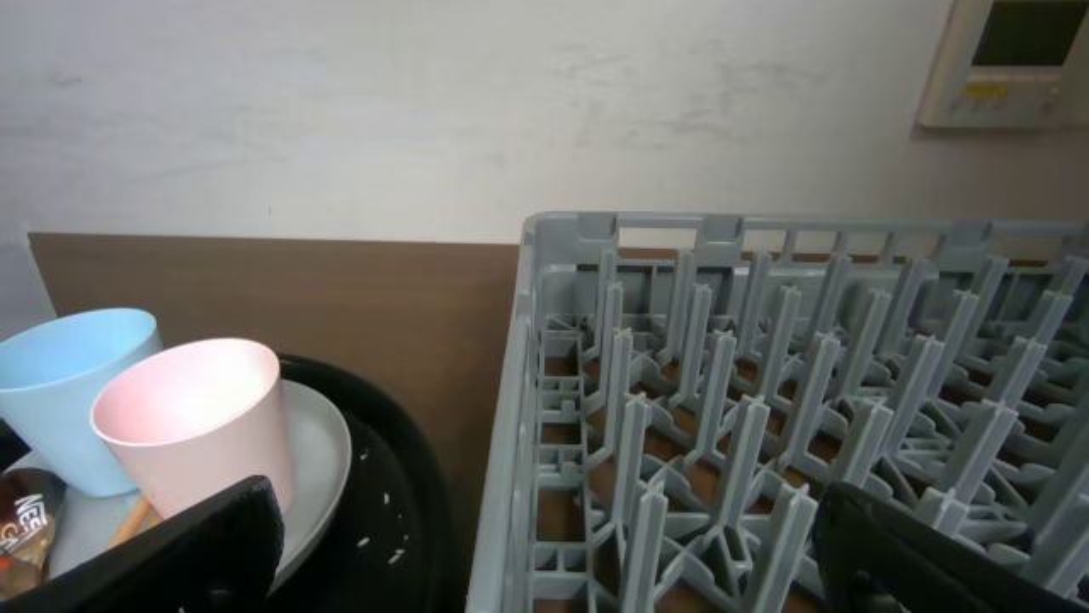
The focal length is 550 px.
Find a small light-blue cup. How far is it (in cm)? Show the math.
Pixel: (70, 355)
Opposite edges: (80, 314), (80, 491)
Apparent span = 491 - 314 = 177 px
Physical span ≈ 9.6 cm
Depth = focal length · physical span / apparent span = 550 · 9.6 / 177 = 29.8 cm
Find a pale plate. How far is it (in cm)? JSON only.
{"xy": [92, 516], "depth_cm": 28.7}
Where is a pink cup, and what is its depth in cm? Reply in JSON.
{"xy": [188, 414], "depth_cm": 28.2}
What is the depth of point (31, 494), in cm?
27.4
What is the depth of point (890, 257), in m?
0.417
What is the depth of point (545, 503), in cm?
29.8
